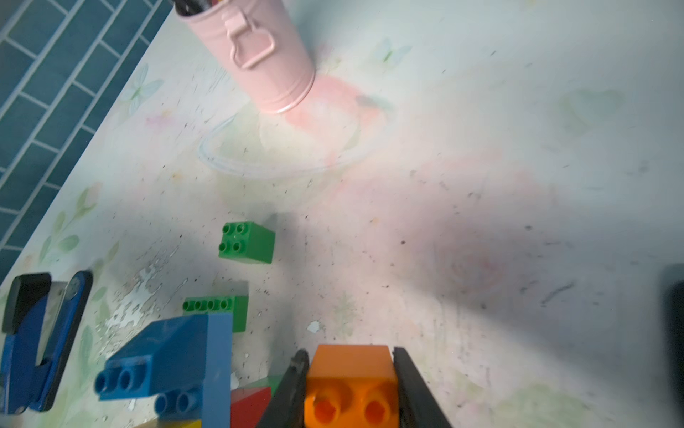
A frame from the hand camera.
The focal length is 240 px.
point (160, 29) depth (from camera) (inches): 20.5
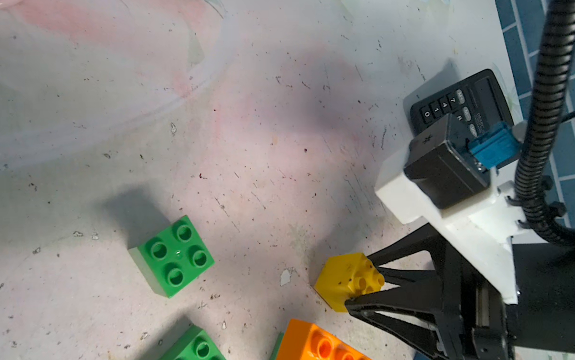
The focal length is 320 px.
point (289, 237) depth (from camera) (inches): 10.4
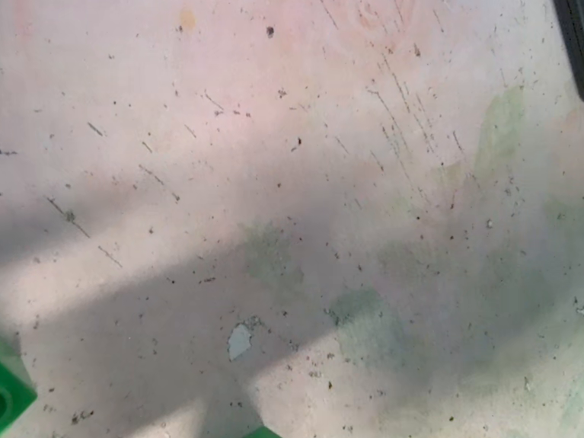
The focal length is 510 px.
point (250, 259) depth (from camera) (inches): 7.4
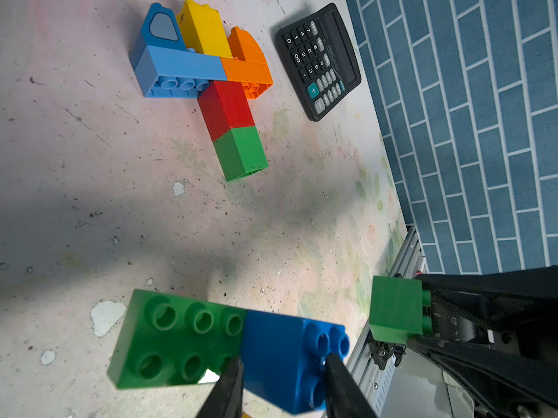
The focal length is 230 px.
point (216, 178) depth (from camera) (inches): 9.0
